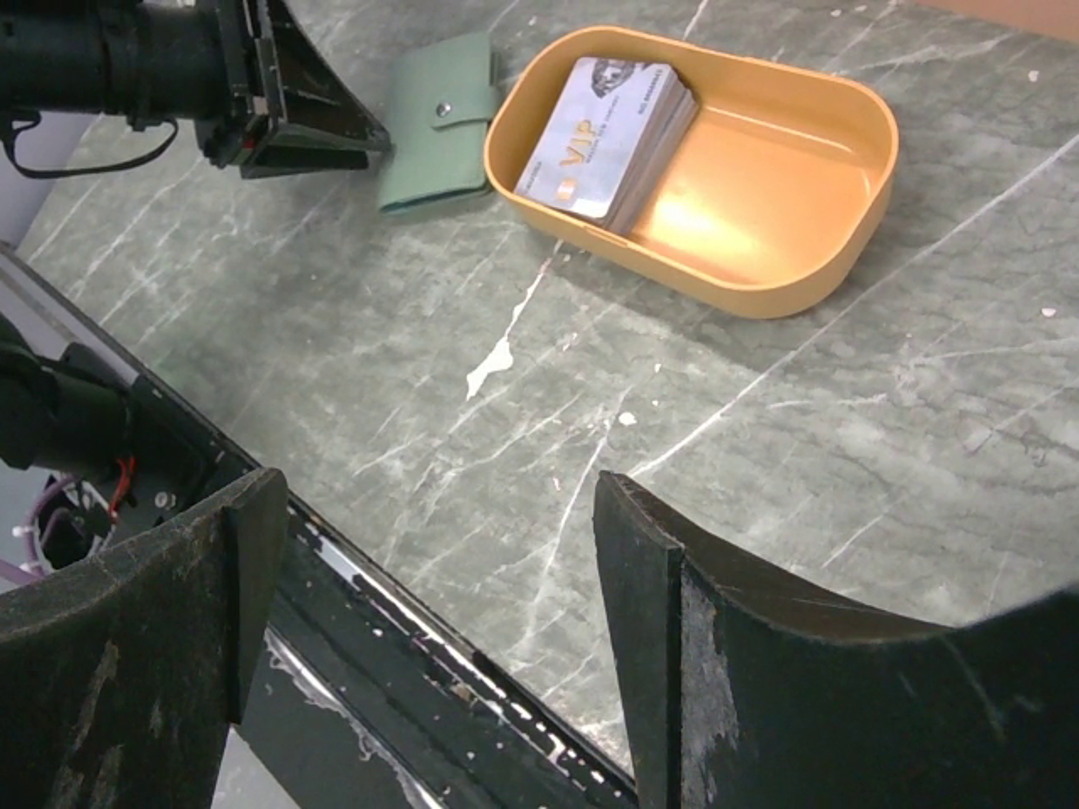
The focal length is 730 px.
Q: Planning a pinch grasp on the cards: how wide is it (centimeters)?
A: ~6.5 cm
